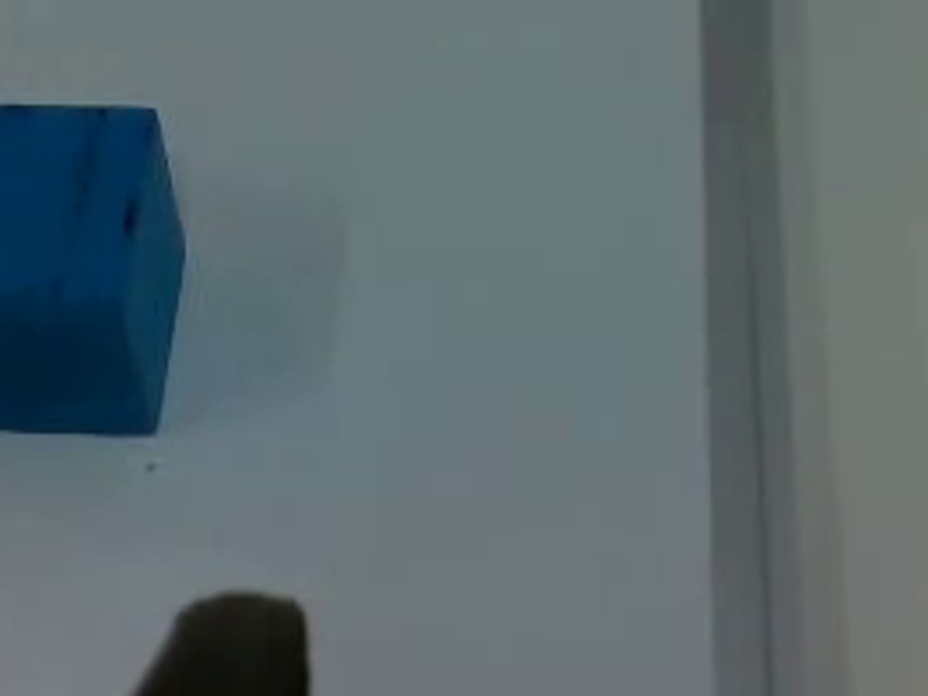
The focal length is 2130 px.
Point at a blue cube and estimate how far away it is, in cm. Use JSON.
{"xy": [33, 267], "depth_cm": 41.2}
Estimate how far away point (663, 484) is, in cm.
43.3
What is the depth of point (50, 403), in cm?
43.8
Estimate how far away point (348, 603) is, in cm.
41.9
